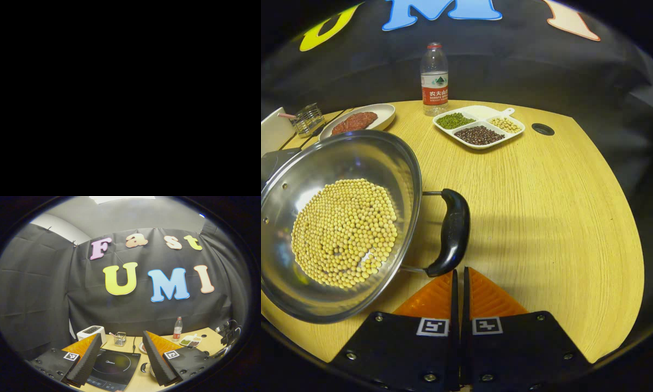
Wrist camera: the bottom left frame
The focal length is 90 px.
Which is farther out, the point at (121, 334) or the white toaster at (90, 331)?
point at (121, 334)
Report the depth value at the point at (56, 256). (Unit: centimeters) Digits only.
69.8
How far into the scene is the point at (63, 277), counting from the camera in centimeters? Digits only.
80.9
